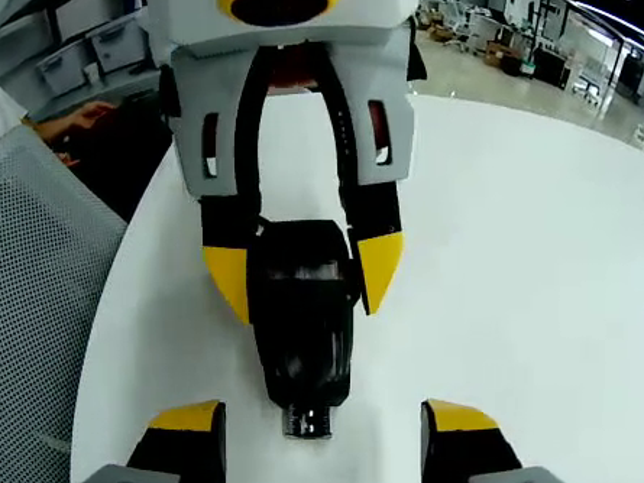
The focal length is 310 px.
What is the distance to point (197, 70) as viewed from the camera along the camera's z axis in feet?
0.325

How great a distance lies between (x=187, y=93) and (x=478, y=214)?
0.855ft

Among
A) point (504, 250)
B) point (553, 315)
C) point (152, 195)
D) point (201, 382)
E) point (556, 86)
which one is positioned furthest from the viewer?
point (556, 86)

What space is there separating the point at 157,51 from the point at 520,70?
4.375 m

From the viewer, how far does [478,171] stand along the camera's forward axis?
0.313m

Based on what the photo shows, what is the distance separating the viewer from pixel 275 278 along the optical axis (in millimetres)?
124

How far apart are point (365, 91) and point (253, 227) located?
0.242ft

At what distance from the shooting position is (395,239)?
0.429 ft

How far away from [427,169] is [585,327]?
0.225m

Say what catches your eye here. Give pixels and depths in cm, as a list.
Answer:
- tape measure (298, 317): 11.9 cm

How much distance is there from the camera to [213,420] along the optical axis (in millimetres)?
85

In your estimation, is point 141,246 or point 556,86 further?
point 556,86

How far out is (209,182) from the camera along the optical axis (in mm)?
117

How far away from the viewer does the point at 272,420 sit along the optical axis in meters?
0.154

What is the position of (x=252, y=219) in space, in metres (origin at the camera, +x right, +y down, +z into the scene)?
(-0.030, -0.010, 0.130)

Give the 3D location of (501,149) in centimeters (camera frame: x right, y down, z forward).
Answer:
(24.2, -12.9, 35.2)

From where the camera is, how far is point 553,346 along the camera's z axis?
174mm

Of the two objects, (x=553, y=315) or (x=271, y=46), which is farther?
(x=553, y=315)
